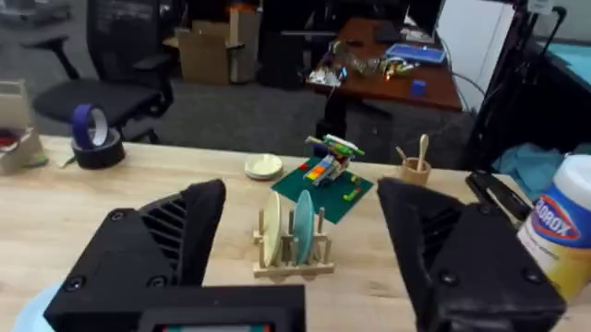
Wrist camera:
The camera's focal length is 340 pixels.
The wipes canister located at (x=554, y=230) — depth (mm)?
462
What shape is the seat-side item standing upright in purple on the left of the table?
A ring
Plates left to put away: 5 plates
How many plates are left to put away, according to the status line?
5 plates
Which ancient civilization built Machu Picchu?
The Inca
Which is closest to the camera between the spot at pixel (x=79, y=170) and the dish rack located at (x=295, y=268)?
dish rack located at (x=295, y=268)
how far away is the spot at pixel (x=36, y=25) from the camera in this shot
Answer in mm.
4666
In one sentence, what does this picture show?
A black two-fingered gripper is held over a light wooden table with plates in a small wooden rack, a toy brick model, rolls of tape and other items, with an office chair and a cluttered desk behind.
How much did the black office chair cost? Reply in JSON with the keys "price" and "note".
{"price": null, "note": "The photo can't show what the chair cost."}
